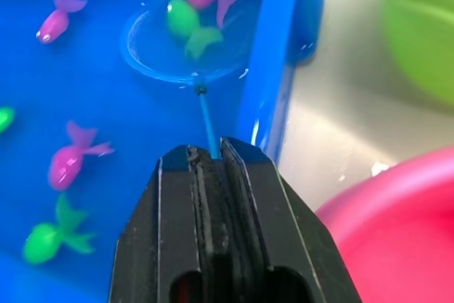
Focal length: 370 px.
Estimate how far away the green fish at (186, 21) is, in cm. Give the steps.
Real size ≈ 3.2 cm
Endpoints: (171, 1), (206, 47)
Size in the image = √((206 − 171)² + (47 − 1)²) = 58 px
Distance from the camera = focal length × real size ÷ size in the image = 370 × 3.2 ÷ 58 = 20.4 cm
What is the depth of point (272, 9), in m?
0.122
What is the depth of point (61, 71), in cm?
22.7
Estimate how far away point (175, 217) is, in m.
0.061
